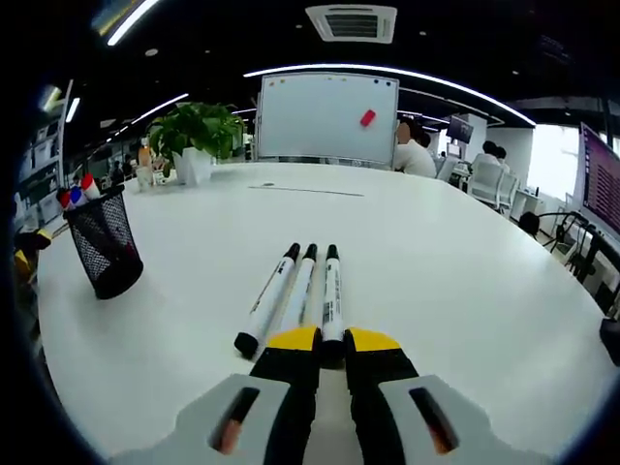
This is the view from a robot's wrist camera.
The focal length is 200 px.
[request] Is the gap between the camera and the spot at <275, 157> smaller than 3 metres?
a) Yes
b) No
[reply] a)
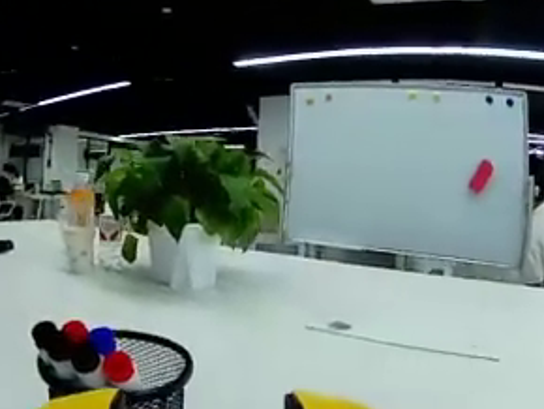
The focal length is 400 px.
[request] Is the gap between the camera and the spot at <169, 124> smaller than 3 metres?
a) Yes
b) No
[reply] b)
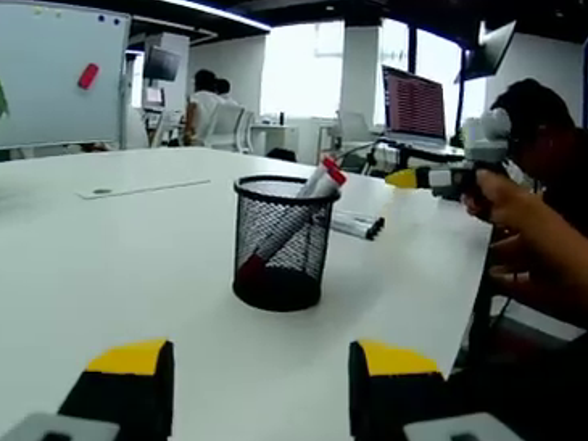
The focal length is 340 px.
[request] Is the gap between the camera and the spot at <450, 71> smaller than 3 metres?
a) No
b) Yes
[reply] a)
